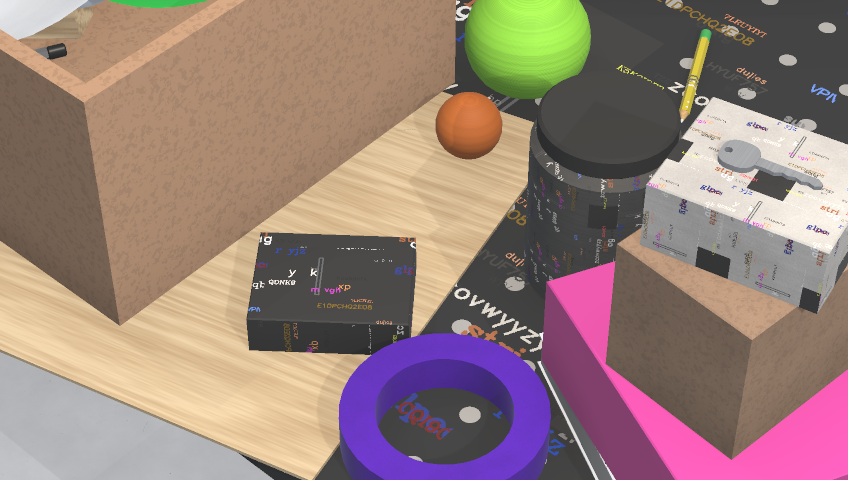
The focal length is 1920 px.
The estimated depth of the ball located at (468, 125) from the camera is 1.201 metres.
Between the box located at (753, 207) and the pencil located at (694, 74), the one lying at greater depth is the pencil.
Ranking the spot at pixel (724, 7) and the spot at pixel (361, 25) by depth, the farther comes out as the spot at pixel (724, 7).
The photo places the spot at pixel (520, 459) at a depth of 1.022 metres.
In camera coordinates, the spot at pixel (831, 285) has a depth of 0.896 metres.
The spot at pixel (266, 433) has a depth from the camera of 1.067 metres.
